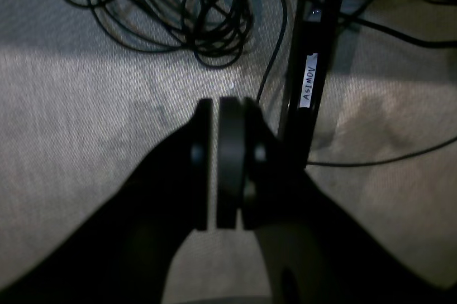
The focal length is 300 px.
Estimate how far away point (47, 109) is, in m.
0.723
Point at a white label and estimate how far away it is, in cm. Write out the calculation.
Location: (310, 65)
Edges: (304, 107), (312, 54)
Size in the image = √((312 − 304)² + (107 − 54)²) = 54 px
Physical size ≈ 10.7 cm
Distance = focal length × physical size / size in the image = 300 × 10.7 / 54 = 59.4 cm
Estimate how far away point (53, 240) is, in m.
0.883
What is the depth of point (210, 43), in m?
0.649
